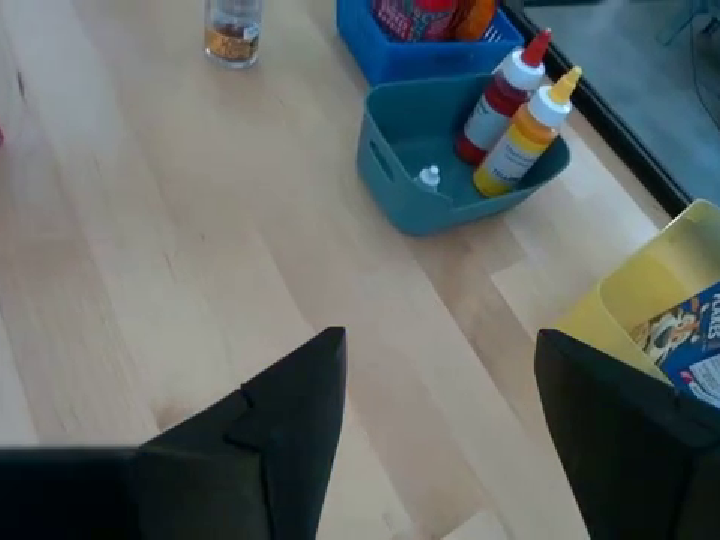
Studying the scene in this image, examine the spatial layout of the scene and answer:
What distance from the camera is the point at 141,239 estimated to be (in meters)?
0.304

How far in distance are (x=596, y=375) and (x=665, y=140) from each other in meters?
2.572

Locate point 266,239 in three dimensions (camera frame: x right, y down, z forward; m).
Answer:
(-0.061, -0.020, 0.326)

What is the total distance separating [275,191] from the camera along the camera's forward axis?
1.139ft

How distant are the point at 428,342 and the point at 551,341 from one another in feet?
0.733

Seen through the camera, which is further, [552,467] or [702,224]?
[702,224]

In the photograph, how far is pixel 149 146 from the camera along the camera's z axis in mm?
340

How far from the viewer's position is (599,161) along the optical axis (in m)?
0.473

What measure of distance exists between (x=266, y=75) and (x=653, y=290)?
0.372m

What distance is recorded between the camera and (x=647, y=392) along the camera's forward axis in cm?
7.0

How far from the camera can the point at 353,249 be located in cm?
34.0

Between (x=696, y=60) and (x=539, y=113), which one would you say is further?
(x=696, y=60)

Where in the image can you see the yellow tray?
[660, 297]

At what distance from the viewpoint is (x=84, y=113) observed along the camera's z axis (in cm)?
34.0

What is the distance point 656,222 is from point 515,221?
16.5 centimetres

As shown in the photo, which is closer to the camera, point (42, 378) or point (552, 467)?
point (42, 378)

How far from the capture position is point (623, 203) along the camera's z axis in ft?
1.473

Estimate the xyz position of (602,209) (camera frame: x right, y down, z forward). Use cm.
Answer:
(22.6, -5.7, 43.5)
